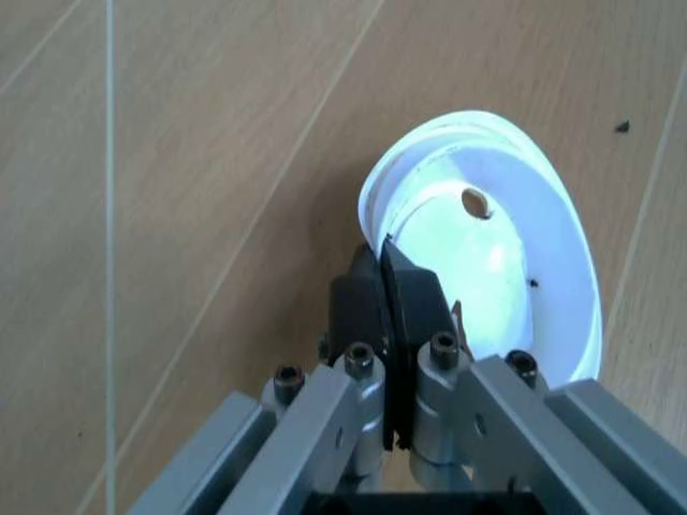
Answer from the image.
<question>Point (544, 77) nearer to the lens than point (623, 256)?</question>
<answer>no</answer>
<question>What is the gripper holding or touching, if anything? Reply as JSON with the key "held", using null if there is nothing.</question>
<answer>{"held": "white cup-like container"}</answer>
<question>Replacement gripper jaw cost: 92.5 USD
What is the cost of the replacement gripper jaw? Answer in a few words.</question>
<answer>92.5 USD</answer>
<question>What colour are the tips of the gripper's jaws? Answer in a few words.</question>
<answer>black</answer>
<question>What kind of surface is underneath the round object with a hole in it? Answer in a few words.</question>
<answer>a light brown wood-look surface</answer>
